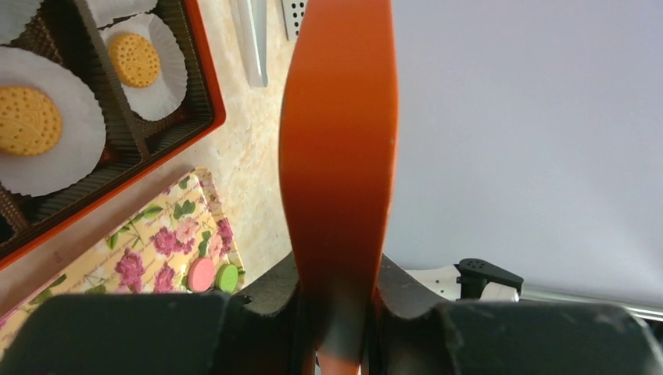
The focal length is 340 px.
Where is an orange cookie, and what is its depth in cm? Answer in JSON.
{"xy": [30, 120], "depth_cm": 23.5}
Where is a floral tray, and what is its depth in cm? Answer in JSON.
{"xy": [137, 262], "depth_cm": 34.2}
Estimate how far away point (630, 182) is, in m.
0.745
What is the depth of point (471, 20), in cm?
68.9
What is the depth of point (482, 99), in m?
0.758
